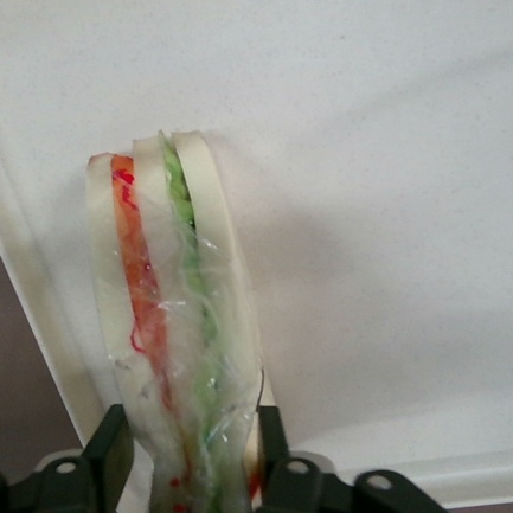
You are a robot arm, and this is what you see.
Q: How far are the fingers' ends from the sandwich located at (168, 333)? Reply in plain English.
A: Straight-line range from the fingertips to the sandwich located at (168, 333): 46 mm.
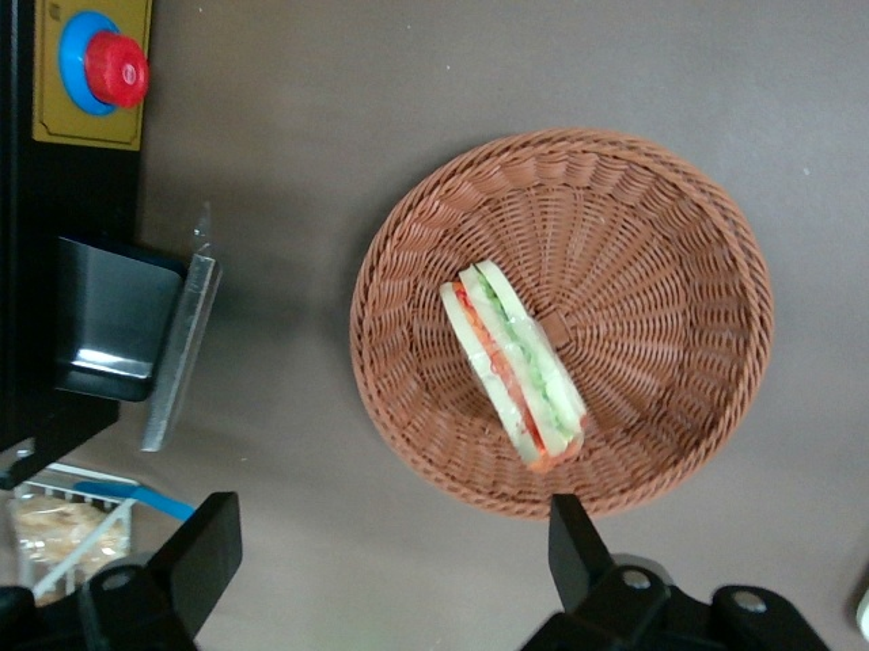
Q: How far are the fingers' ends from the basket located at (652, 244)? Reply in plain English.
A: Straight-line range from the fingertips to the basket located at (652, 244): 302 mm.
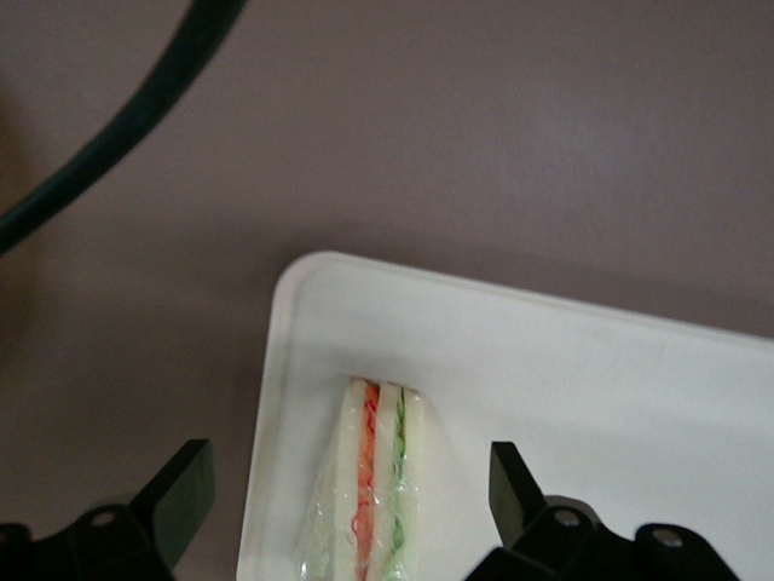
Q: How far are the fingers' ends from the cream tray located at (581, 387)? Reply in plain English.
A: Straight-line range from the fingertips to the cream tray located at (581, 387): 175 mm.
